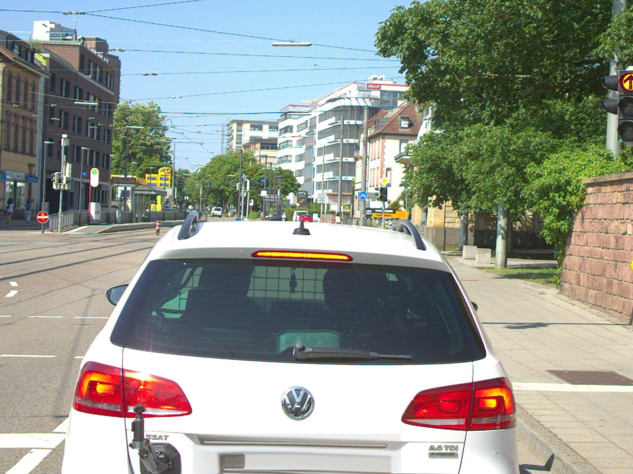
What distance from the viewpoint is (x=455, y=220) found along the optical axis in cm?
5970

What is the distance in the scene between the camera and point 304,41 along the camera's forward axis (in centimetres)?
5871

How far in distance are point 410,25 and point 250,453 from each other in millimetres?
24826

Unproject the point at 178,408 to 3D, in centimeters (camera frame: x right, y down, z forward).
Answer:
(-47, 58, 458)

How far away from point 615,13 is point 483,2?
2.76m

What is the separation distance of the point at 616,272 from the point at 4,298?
953 centimetres

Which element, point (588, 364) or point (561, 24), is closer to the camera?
point (588, 364)

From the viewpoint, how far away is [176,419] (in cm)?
478

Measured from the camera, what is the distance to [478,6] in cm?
2630

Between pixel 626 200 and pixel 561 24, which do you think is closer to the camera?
pixel 626 200

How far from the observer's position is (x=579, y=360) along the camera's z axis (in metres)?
14.4

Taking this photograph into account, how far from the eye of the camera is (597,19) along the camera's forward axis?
27.8 m

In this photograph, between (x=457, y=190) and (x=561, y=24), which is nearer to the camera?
(x=561, y=24)

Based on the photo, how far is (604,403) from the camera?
416 inches

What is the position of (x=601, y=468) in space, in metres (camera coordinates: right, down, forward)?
(1.62, 1.30, 7.67)

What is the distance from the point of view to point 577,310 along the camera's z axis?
2051 cm

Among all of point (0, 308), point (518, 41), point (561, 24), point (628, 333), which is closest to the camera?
point (628, 333)

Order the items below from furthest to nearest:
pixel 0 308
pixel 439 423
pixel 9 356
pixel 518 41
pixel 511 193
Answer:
pixel 511 193, pixel 518 41, pixel 0 308, pixel 9 356, pixel 439 423

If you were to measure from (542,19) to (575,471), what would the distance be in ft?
65.4

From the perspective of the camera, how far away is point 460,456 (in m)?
4.53

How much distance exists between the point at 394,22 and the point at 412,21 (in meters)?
0.43

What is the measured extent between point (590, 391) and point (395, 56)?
1813 cm

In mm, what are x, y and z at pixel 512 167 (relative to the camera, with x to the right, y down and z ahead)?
(5683, -2012, 39327)
